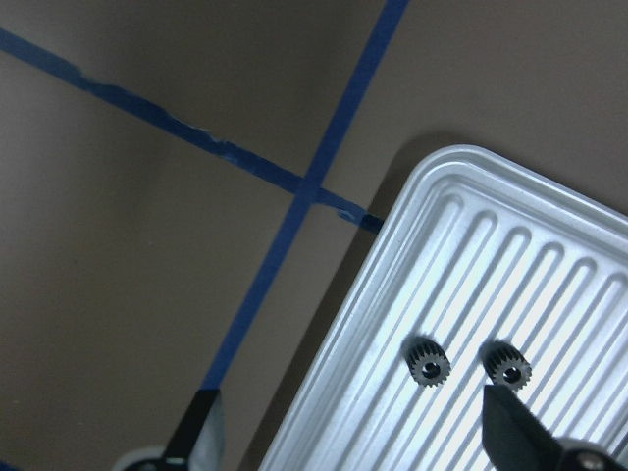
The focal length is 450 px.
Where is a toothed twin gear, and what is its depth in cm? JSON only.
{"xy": [428, 363], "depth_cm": 24.9}
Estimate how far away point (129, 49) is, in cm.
22.7
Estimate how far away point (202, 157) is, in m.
0.236
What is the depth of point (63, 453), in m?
0.275
